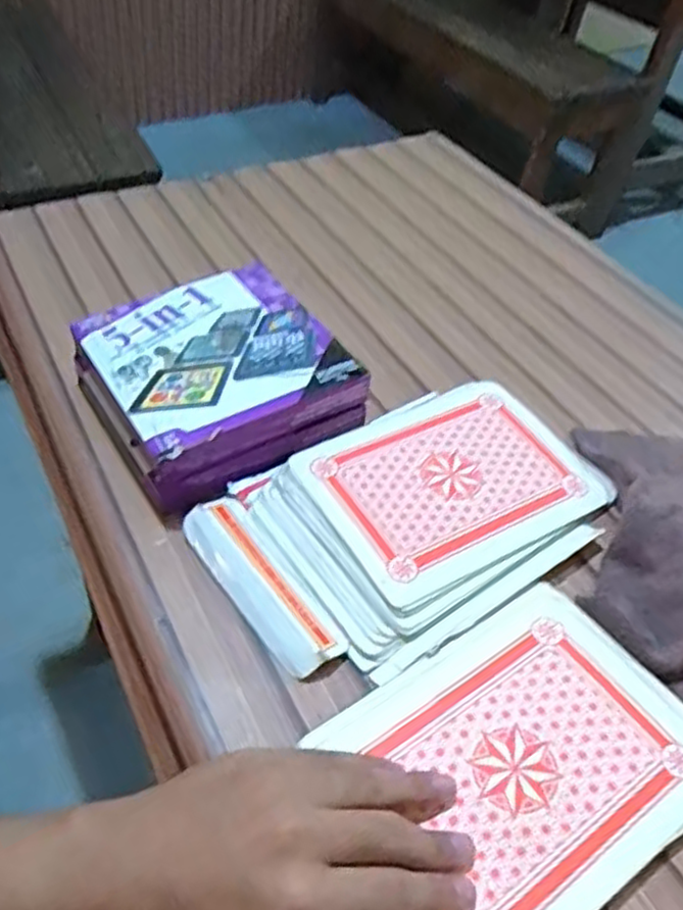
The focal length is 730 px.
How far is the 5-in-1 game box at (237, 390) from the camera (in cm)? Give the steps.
Opposite edges: (111, 441), (328, 330)
Actual span ~ 17.1 cm
Span in pixels = sqrt((328 - 111)**2 + (441 - 330)**2) = 244 px
Depth = focal length * actual span / span in pixels = 730 * 17.1 / 244 = 51.2 cm
